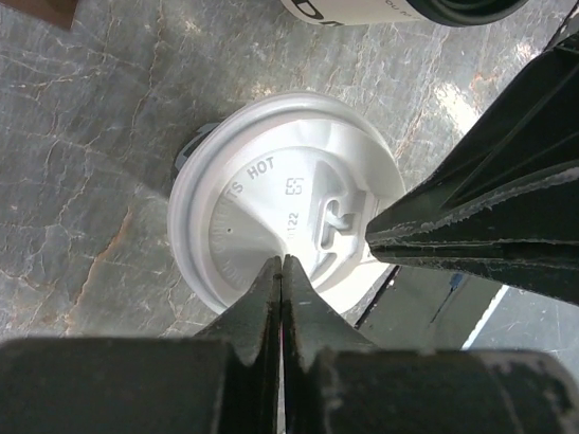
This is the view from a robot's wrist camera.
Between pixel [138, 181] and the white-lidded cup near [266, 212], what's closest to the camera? the white-lidded cup near [266, 212]
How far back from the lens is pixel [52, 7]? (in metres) 0.18 m
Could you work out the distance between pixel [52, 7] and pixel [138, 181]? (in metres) 0.09 m
